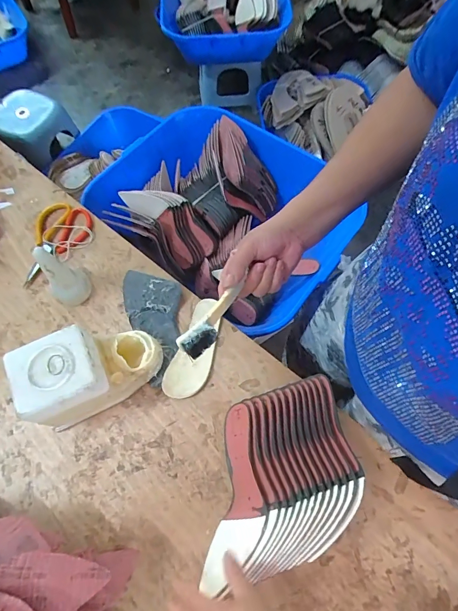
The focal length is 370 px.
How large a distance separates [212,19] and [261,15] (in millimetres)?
205

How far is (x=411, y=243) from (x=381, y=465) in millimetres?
437

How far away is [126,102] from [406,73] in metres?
2.063

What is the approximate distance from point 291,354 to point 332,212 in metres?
0.628

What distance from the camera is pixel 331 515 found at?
1.566 ft

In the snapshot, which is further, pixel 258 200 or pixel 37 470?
pixel 258 200

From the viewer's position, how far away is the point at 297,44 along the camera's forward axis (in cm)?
196.0

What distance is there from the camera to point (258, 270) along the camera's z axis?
0.455m

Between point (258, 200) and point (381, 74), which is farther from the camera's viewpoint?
point (381, 74)

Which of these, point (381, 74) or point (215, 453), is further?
point (381, 74)

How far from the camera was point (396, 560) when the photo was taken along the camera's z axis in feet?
1.701

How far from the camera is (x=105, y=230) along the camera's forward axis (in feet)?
2.506

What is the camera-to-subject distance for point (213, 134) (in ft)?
3.428

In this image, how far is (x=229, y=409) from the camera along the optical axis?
1.976 feet

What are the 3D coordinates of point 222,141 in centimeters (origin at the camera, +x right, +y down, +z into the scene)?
(-1.8, -44.2, 99.0)

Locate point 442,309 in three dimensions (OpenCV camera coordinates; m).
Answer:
(0.136, 0.002, 0.233)

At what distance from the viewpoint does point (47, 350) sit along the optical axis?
0.525 metres

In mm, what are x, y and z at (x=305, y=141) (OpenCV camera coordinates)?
(312, -667, 1495)

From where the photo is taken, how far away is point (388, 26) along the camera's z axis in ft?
5.561

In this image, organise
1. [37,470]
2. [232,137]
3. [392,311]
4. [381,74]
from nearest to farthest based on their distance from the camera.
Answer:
[392,311] → [37,470] → [232,137] → [381,74]

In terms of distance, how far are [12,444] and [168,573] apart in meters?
0.314

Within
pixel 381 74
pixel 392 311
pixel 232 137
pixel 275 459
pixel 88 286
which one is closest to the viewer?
pixel 392 311

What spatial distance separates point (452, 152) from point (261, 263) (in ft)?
0.853
